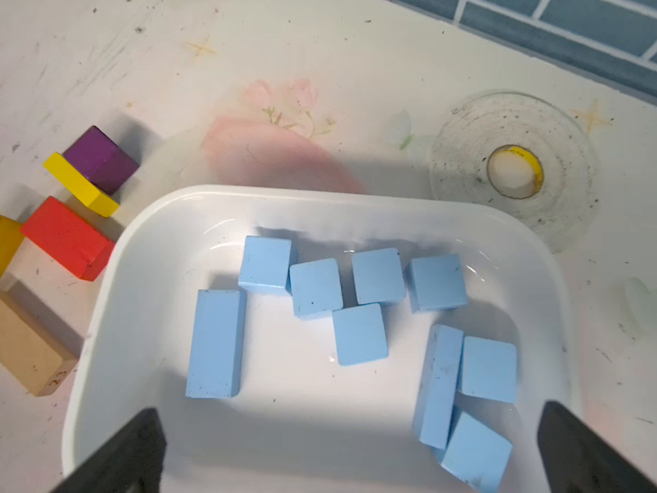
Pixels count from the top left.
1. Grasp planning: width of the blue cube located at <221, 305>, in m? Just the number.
0.031
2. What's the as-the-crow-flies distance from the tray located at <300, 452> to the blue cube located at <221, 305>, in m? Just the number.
0.096
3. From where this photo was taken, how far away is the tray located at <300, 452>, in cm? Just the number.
23.0
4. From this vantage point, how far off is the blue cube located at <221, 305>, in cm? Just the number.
24.4
